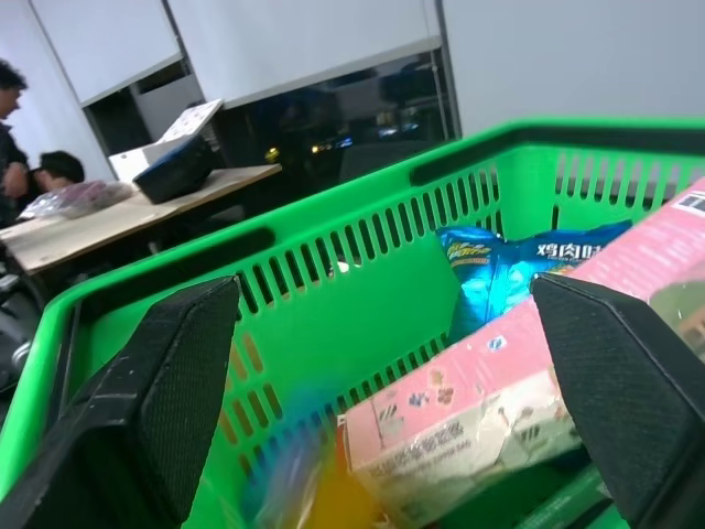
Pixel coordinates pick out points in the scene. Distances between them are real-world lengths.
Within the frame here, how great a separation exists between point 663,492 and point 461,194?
317mm

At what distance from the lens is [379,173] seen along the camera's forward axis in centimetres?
32.4

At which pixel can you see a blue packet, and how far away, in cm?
[517, 266], 30.8 cm

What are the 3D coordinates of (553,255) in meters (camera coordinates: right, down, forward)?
(0.140, -0.007, 0.301)

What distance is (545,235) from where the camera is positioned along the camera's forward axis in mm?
314

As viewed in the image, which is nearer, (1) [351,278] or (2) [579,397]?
(2) [579,397]

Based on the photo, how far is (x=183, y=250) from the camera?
264 mm

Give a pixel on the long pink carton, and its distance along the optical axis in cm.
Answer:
(517, 385), 18.7 cm

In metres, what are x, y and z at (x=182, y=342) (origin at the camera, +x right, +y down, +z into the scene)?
(-0.028, 0.013, 0.072)

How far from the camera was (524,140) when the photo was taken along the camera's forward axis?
1.230 ft

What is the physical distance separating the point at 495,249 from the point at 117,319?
0.25m

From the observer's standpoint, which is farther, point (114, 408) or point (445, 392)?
point (445, 392)

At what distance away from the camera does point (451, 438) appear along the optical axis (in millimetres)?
191

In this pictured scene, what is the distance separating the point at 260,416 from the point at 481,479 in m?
0.16

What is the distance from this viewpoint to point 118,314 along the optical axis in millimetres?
247

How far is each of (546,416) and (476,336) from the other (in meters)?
0.05

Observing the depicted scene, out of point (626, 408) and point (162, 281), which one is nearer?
point (626, 408)

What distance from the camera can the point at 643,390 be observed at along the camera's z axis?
2.59 inches

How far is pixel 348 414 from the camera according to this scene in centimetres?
22.7
